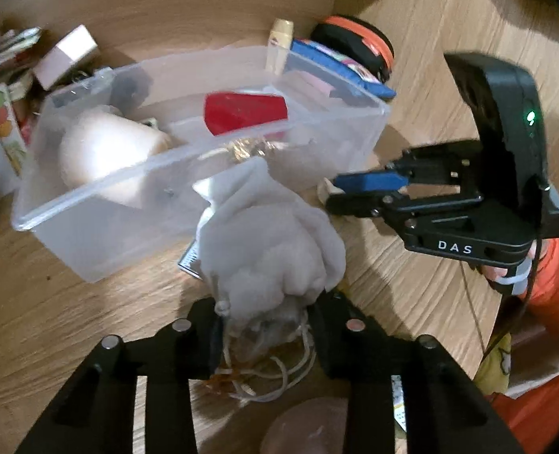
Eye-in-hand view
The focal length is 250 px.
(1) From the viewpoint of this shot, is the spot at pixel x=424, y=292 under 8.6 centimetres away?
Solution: Nope
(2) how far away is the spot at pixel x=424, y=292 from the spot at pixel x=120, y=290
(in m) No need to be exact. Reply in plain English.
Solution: Straight-line distance, the spot at pixel x=120, y=290 to the spot at pixel x=424, y=292: 0.21 metres.
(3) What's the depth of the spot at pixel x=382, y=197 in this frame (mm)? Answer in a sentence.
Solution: The depth of the spot at pixel x=382, y=197 is 149 millimetres.
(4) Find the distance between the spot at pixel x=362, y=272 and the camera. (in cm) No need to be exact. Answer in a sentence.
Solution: Looking through the camera, the spot at pixel x=362, y=272 is about 17 centimetres away.
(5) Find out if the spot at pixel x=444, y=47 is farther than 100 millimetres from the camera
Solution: Yep
